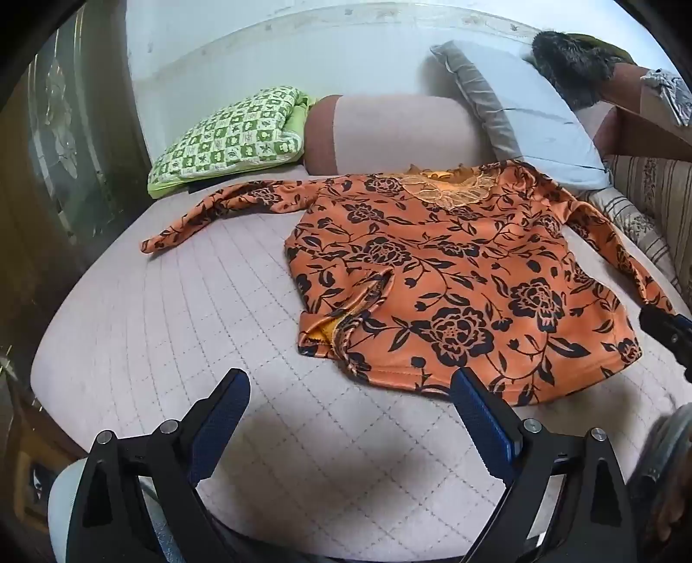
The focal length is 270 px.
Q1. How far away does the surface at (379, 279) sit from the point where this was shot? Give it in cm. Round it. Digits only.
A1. 33

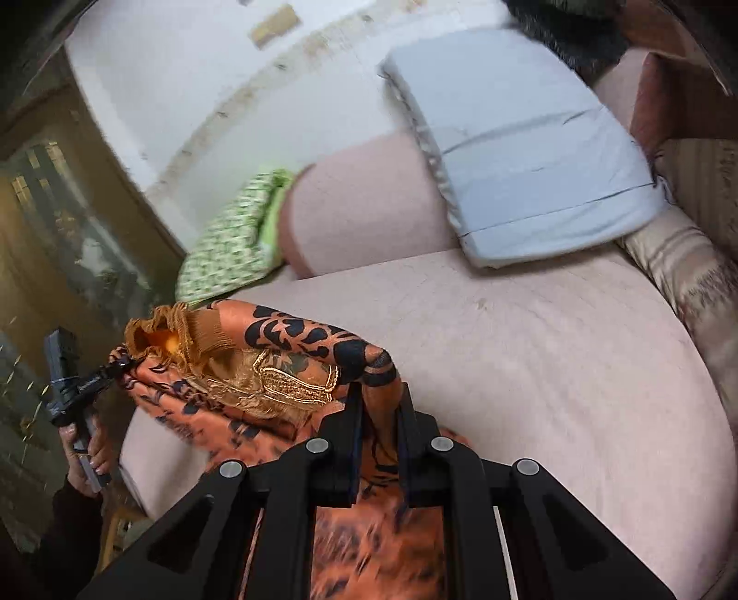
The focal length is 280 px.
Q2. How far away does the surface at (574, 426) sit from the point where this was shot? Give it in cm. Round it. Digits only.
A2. 22

